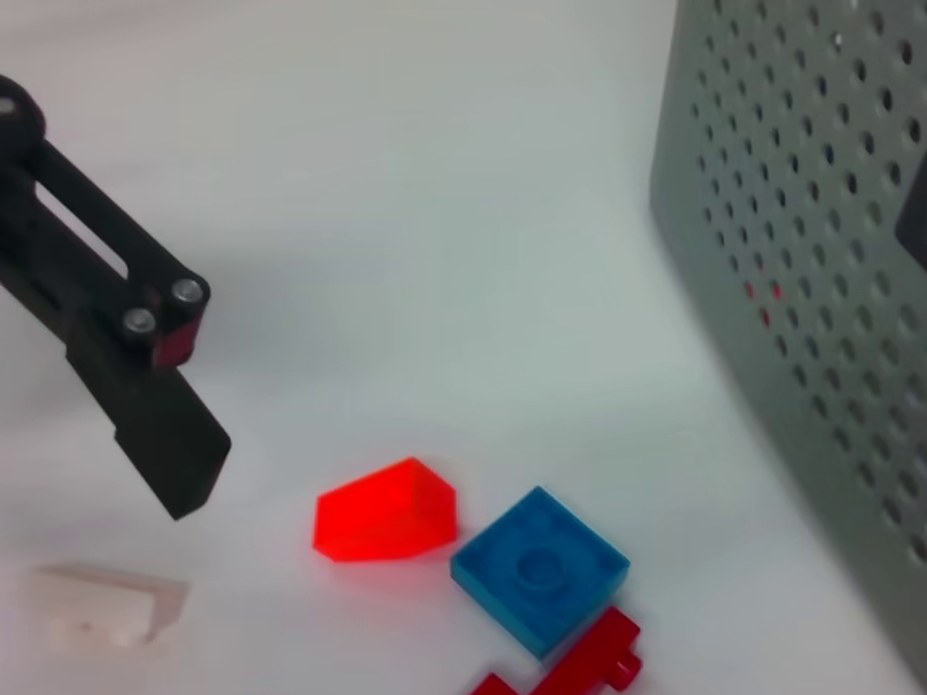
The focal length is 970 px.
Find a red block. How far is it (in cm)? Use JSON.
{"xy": [397, 511], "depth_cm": 24.1}
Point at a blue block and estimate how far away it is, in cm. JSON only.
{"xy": [540, 571], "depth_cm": 24.1}
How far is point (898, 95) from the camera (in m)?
0.192
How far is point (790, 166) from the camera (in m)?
0.234
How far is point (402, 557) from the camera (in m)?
0.254
